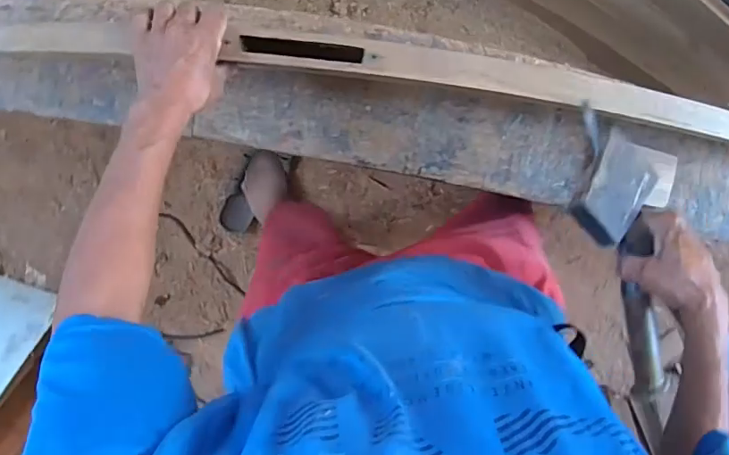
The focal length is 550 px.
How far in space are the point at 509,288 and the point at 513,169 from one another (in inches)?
6.95

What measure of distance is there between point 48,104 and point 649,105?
0.754 meters

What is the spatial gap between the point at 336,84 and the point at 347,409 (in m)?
0.440

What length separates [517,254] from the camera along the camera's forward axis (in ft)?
2.203

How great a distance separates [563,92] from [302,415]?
1.387 feet

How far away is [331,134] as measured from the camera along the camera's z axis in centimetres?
66.8

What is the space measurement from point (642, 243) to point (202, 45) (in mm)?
476

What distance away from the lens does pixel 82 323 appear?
14.83 inches

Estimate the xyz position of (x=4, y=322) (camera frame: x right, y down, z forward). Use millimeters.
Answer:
(-922, 263, 1197)

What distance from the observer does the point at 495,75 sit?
0.551m

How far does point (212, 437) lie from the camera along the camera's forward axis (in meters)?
0.315

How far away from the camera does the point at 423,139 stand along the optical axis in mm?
676

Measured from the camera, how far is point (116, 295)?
41.4 centimetres

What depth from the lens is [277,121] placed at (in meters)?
0.662

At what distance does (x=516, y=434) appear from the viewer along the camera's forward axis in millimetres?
301

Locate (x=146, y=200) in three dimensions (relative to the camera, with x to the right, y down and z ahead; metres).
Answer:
(-0.191, -0.023, 0.458)

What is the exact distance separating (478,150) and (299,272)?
0.897 ft

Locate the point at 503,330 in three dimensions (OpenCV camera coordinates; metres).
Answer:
(0.109, 0.080, 0.414)
